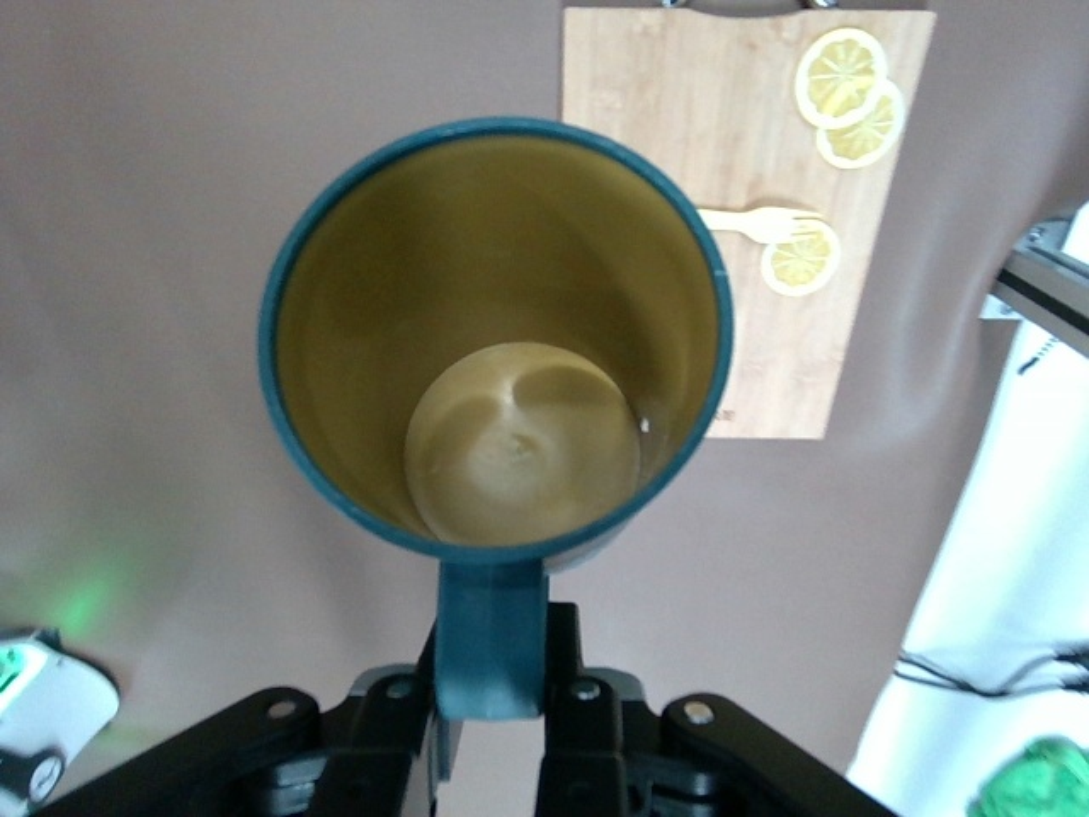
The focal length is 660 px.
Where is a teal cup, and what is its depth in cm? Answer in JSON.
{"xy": [497, 341], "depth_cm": 20.3}
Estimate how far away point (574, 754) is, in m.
0.095
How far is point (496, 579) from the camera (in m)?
0.120
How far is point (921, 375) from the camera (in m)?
0.565
